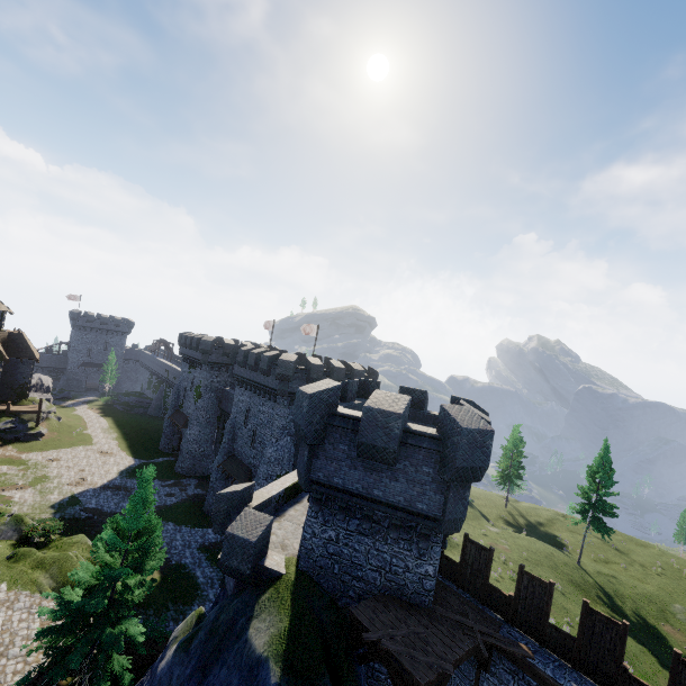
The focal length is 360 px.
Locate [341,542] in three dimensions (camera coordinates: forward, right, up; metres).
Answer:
(12.92, -0.05, -7.35)

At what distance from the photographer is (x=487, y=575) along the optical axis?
12.5m

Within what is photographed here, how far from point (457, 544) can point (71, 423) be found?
5762 centimetres

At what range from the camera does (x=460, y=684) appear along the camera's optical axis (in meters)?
11.8

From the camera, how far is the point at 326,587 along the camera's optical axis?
12969 mm

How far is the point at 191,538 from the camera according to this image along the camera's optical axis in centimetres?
3163

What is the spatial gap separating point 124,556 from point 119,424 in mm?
51129

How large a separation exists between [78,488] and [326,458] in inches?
1441

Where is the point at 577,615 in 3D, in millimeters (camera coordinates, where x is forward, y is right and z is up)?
(31600, 21241, -24871)

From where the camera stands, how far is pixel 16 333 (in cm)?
5004

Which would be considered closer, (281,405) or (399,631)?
(399,631)

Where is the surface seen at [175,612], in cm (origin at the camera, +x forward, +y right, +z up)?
(2277, -1066, -1737)

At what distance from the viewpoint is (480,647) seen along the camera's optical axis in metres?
10.3

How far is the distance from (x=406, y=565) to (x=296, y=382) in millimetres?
20321

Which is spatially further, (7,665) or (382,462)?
(7,665)

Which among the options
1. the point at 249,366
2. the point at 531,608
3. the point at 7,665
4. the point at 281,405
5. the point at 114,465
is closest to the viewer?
the point at 531,608

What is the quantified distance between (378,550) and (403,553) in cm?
88

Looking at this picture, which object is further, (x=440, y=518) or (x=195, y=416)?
(x=195, y=416)

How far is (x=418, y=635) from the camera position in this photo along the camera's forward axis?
1049 cm

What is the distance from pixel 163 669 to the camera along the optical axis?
42.9 ft

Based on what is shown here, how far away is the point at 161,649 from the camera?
19.5 meters

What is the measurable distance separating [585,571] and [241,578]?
149 ft

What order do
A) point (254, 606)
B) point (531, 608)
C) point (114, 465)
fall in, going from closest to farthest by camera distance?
point (531, 608), point (254, 606), point (114, 465)
